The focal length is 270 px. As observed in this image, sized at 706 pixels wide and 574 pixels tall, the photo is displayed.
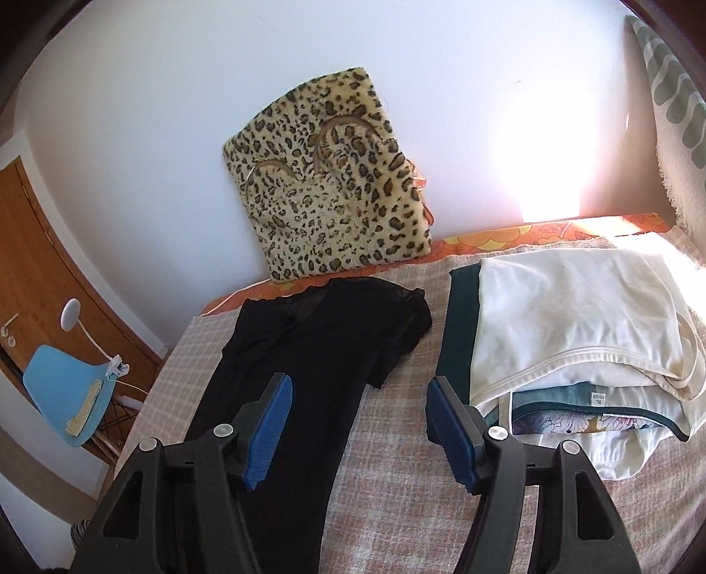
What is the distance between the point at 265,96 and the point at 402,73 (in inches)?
10.08

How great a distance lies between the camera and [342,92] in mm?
325

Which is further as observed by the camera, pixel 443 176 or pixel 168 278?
pixel 168 278

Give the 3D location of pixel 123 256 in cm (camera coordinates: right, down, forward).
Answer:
(-109.6, -23.7, 92.1)

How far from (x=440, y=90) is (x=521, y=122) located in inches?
5.96

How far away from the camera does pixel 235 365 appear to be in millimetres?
446

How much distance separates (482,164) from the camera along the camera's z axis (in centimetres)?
41.6

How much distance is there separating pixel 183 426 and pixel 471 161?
0.738 metres

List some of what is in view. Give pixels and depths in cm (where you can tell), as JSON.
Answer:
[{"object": "leopard-print cushion", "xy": [335, 186], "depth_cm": 44.7}, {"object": "green-striped pillow", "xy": [675, 88]}, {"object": "orange flowered sheet", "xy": [507, 233], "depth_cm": 39.2}, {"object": "light blue chair", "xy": [66, 392]}, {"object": "black garment", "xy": [308, 353], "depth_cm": 38.5}, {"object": "wooden door", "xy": [39, 274]}]

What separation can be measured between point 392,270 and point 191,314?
105.7cm

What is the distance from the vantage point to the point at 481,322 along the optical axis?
0.721 ft

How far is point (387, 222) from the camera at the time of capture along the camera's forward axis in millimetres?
432

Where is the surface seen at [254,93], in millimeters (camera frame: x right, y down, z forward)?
(-199, -411, 384)

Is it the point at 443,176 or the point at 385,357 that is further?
the point at 443,176

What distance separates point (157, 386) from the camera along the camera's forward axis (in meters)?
0.588

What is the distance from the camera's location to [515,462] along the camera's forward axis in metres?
0.058

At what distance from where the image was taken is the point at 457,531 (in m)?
0.164

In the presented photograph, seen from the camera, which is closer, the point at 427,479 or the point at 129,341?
the point at 427,479
